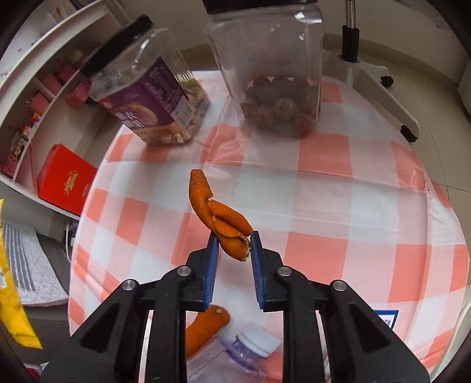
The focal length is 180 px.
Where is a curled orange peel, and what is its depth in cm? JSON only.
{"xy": [231, 229], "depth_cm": 11.4}
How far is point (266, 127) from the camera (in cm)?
19.0
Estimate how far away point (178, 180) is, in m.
0.20
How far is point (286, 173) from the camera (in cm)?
17.1
